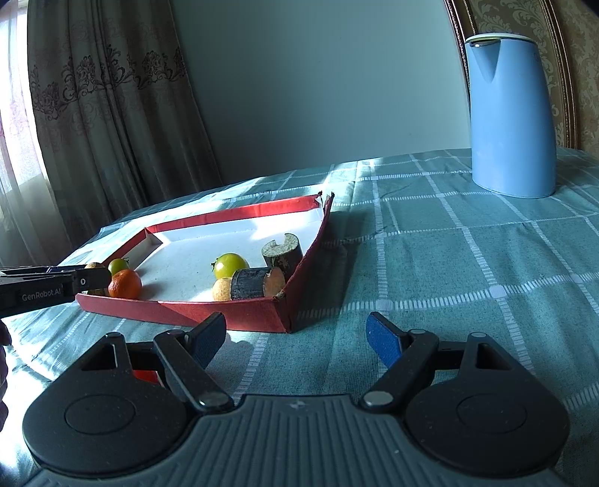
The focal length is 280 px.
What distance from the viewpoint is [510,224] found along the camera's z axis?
23.6 cm

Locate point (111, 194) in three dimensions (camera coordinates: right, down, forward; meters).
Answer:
(-0.722, -0.215, 0.912)

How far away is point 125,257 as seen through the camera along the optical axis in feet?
1.26

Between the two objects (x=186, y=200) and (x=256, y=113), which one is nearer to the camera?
(x=186, y=200)

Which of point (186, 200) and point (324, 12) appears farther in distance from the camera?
point (324, 12)

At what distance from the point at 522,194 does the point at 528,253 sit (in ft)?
0.52

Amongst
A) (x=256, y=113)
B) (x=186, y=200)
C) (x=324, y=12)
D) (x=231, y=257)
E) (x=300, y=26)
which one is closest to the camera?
(x=231, y=257)

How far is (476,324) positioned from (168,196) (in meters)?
1.23

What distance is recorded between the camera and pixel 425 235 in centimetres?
26.3

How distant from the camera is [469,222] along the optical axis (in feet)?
0.87

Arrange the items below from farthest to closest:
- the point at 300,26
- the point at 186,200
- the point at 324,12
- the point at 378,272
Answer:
1. the point at 300,26
2. the point at 324,12
3. the point at 186,200
4. the point at 378,272

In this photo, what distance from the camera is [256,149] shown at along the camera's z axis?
1268 millimetres

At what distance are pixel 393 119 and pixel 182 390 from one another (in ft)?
3.58

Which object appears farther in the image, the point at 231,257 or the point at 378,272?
the point at 231,257

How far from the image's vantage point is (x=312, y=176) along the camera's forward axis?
0.57m

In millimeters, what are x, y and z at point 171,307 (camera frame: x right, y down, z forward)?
(-104, 48, 215)

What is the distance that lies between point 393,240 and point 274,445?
0.826ft

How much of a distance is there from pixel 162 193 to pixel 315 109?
0.74 metres

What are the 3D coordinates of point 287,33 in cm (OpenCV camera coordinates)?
(-3.7, -89.7, 91.0)

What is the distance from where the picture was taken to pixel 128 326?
0.830 feet

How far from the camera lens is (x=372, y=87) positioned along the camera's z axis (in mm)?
901

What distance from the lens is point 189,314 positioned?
21.6 cm

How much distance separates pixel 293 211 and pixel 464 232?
0.682ft
